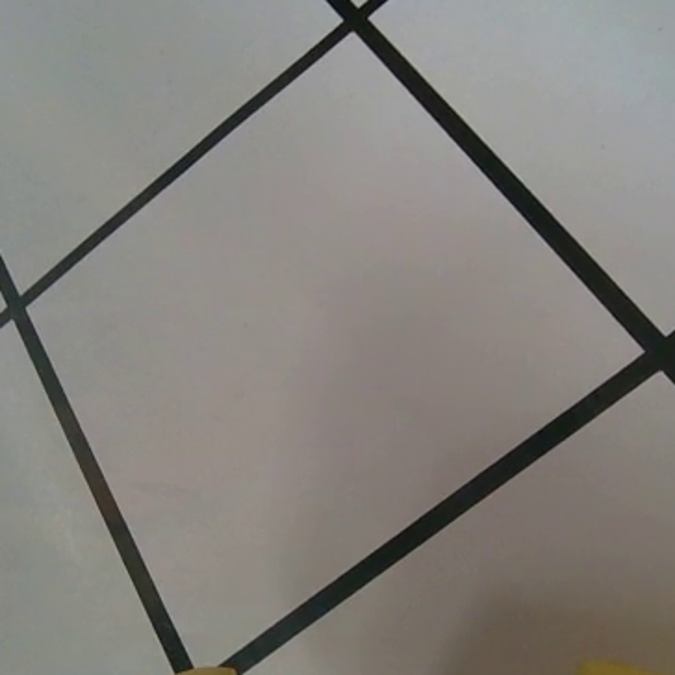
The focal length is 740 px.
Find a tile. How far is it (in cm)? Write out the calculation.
Location: (329, 325)
Edge pixels: (115, 489), (494, 194)
Size in the image = sqrt((494 - 115)**2 + (489 - 194)**2) = 480 px
Physical size ~ 9.4 cm
Depth = focal length * physical size / size in the image = 740 * 9.4 / 480 = 14.5 cm
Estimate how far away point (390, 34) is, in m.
0.153
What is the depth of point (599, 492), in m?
0.117
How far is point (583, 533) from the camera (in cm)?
11.6
